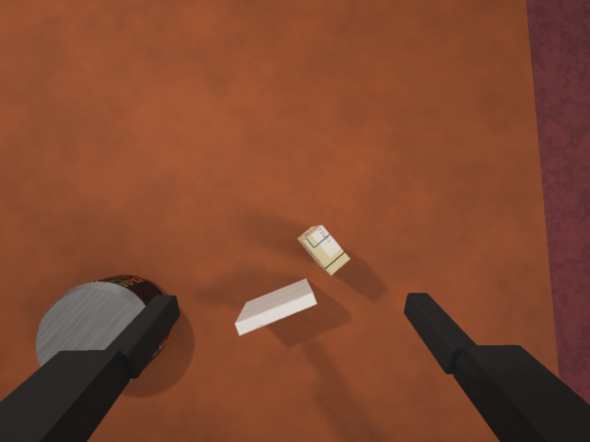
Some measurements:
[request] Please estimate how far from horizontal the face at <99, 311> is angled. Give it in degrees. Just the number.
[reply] 0
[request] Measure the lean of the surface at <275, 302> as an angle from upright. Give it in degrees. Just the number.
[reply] 0
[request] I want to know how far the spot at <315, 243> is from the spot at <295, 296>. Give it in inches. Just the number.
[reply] 1.8
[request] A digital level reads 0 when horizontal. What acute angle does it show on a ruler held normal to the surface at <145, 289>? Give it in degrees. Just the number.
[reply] 0
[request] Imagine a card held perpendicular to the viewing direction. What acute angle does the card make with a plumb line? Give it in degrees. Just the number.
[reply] 86
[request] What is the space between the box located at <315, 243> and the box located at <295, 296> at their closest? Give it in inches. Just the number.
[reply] 0.7
